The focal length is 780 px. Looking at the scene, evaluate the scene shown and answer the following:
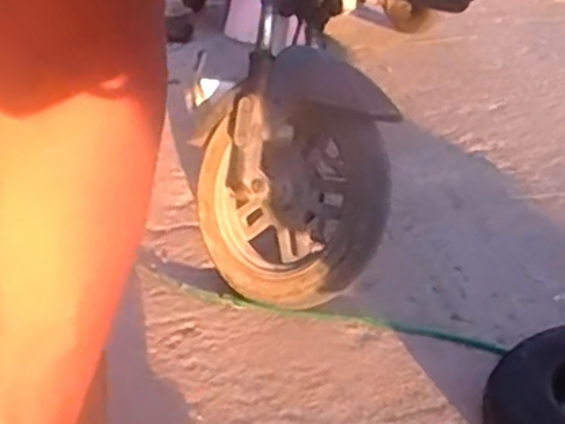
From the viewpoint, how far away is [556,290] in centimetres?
121.9

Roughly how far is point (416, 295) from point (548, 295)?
20.7 centimetres

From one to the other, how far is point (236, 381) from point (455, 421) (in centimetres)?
30.1

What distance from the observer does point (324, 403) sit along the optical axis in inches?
39.49

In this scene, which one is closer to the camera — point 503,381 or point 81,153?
point 81,153

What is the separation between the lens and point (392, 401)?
99.3 cm

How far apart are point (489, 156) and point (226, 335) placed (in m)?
1.043

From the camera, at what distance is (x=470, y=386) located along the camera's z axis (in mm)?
1058

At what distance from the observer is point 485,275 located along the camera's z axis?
127.9 cm

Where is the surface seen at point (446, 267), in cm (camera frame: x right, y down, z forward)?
(28.4, 9.6, 133.0)

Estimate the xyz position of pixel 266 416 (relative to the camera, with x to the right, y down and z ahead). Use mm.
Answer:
(-20, 259, 981)

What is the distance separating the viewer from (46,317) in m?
0.323

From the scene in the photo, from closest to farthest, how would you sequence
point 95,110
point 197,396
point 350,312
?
point 95,110 → point 197,396 → point 350,312

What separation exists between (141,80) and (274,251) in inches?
38.45

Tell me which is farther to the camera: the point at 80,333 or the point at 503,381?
the point at 503,381

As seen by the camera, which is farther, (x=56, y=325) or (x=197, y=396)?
(x=197, y=396)

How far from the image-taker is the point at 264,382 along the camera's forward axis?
1.050 meters

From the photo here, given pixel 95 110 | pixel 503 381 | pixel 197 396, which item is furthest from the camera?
pixel 197 396

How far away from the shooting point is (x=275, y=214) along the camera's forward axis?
1.253 metres

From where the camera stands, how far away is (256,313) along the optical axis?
4.035 feet

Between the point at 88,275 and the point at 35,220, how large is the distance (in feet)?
0.101

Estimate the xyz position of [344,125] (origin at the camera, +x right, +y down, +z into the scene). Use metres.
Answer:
(0.096, -0.131, 1.178)

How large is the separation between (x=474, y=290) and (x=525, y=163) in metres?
0.744
